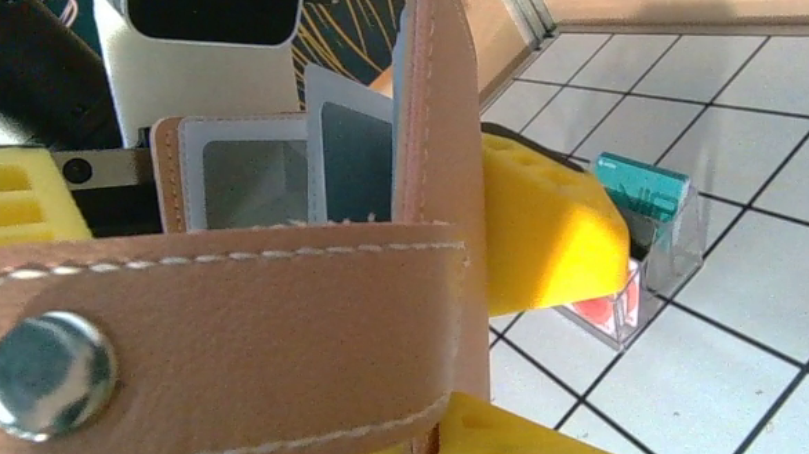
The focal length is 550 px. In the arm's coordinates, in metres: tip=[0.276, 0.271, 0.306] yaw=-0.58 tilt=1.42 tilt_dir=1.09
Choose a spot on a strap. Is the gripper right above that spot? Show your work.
Strap: at (294, 348)
Going straight down, the gripper lands: below the picture
Gap right in the picture ≈ 0.012 m
Gap up in the picture ≈ -0.018 m (as if seen from straight overhead; perspective puts the point's pixel above the landing spot)
Picture right, in the arm's axes = (cos(yaw), sin(yaw)) = (cos(-0.58), sin(-0.58)) = (0.836, -0.548)
Picture up, in the arm's axes = (-sin(yaw), cos(yaw)) = (0.548, 0.836)
Move = gap right × picture right + gap up × picture up = 0.012 × (0.836, -0.548) + (-0.018) × (0.548, 0.836) = (0.000, -0.022) m
Goal = tip + move = (0.276, 0.271) + (0.000, -0.022) = (0.276, 0.249) m
Distance to move = √(0.000² + (-0.022)²) = 0.022 m
Lined up (within 0.02 m)? 0.022 ≥ 0.02, so no
